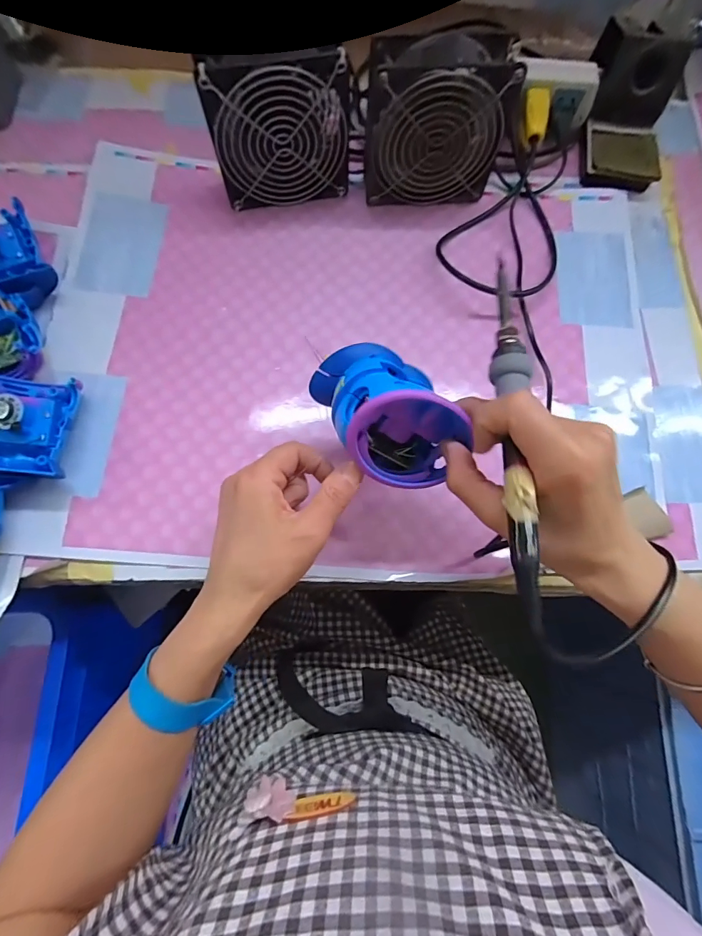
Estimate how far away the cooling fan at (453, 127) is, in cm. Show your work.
Edge pixels: (447, 29), (447, 203)
Actual size ≈ 15.5 cm
Apparent size = 203 - 29 = 174 px
Focal length ≈ 410 px
Depth = focal length * actual size / apparent size = 410 * 15.5 / 174 = 36.5 cm
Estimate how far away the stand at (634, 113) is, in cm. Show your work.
Edge pixels: (654, 20), (612, 188)
Actual size ≈ 17.5 cm
Apparent size = sqrt((654 - 612)^2 + (188 - 20)^2) = 173 px
Depth = focal length * actual size / apparent size = 410 * 17.5 / 173 = 41.5 cm
